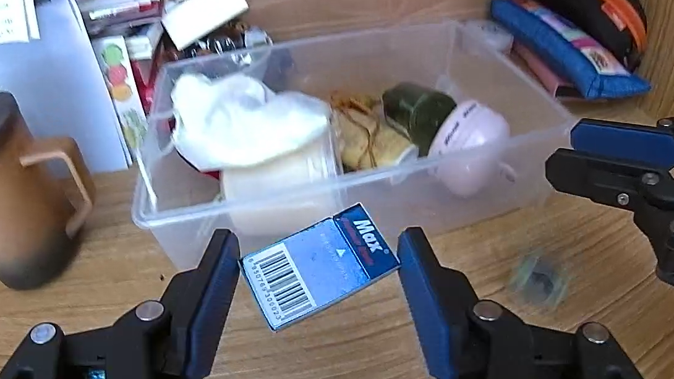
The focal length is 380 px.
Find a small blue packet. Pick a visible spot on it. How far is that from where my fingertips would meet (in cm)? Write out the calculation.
Where the fingertips would meet: pixel (319, 242), depth: about 13.1 cm
Small blue packet: pixel (297, 276), depth: about 11.3 cm
Ahead = object depth - fingertip depth = 11.3 - 13.1 = -1.8 cm
Right of the fingertips: about -0.7 cm
Down from the fingertips: about 0.7 cm
Straight-line distance = sqrt(ahead^2 + right^2 + down^2) = sqrt((-1.8)^2 + (-0.7)^2 + 0.7^2) = 2.1 cm
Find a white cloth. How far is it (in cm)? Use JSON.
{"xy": [232, 120], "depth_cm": 19.8}
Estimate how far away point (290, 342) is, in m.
0.185
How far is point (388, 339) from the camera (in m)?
0.184
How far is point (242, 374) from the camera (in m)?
0.170
